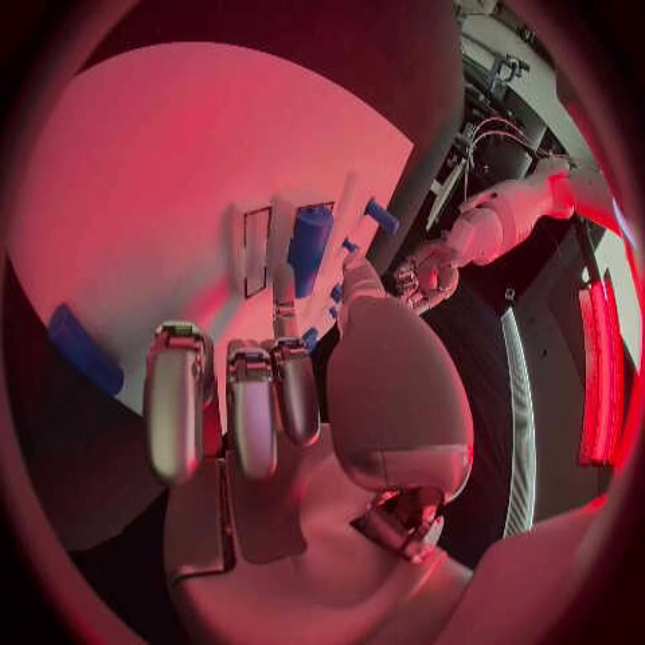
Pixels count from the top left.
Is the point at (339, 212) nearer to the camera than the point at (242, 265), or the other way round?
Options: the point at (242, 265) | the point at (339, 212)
the point at (242, 265)
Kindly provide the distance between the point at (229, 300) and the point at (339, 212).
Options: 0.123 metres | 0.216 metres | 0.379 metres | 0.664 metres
0.123 metres
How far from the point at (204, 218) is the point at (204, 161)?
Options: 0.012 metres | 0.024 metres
0.024 metres
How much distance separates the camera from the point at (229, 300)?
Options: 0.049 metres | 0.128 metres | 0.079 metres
0.128 metres
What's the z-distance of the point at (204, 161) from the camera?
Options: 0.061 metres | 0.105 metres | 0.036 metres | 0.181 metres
0.061 metres
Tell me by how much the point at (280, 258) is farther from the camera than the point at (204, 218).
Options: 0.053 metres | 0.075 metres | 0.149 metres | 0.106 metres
0.053 metres
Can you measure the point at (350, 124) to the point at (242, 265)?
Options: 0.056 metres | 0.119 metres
0.119 metres
